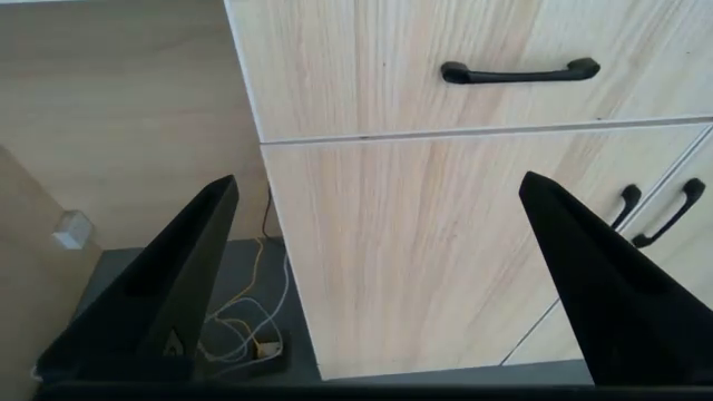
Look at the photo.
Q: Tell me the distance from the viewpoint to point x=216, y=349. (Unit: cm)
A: It's about 100.4cm away.
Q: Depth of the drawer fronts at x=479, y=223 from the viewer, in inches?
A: 19.3in from the camera.
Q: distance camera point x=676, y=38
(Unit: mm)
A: The camera is 322mm from point x=676, y=38.
